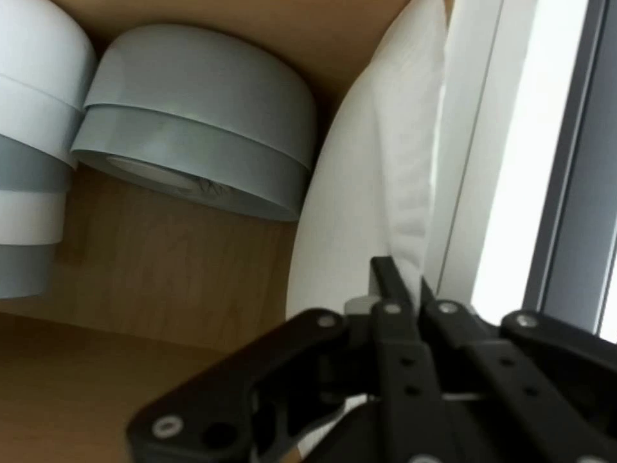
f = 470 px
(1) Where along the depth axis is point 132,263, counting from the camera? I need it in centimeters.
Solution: ~47.9 centimeters
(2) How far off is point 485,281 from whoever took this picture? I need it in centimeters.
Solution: ~15.6 centimeters
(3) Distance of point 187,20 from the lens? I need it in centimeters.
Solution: ~30.9 centimeters
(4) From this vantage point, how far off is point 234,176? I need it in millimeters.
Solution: ~306 millimeters
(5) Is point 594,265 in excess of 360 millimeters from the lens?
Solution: no
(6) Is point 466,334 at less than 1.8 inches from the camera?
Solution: no
